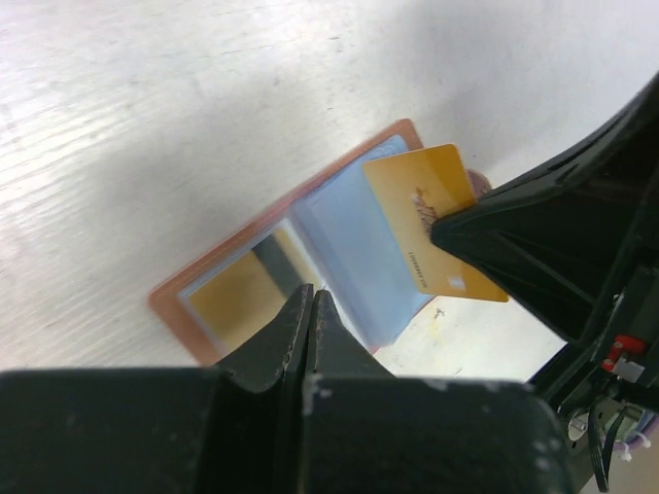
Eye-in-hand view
Tell me the distance from the camera to the spot at (648, 329). I need it in centimeters. Format: JSON
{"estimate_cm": 12.0}
Is it the case that the spot at (542, 145) is closer to the camera than the spot at (167, 223)? Format: JSON
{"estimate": false}
Please determine how far apart the spot at (191, 62) and the spot at (236, 304) are. I need it in centimeters. Format: JSON
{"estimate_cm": 10.5}
Report the depth value at the spot at (236, 304). I need it in centimeters. Format: JSON
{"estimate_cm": 18.7}
How far does the camera sit from the spot at (649, 341)? I need it in centimeters. Format: JSON
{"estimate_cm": 12.1}
Does the gap between the lens and the spot at (184, 182) exceed 22 centimetres? Format: JSON
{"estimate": false}
